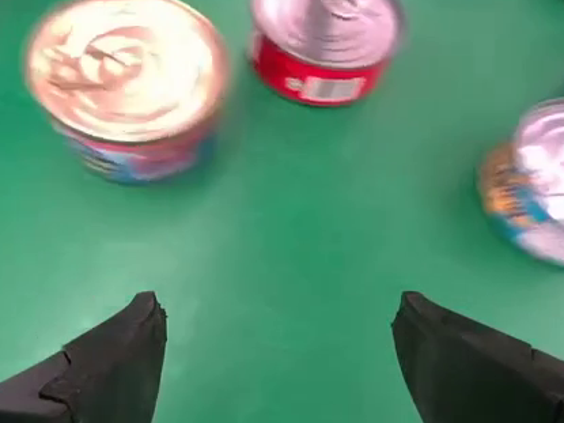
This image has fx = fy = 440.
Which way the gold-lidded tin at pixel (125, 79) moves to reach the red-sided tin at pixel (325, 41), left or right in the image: right.
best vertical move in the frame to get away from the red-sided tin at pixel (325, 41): down
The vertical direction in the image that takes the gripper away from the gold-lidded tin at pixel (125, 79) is down.
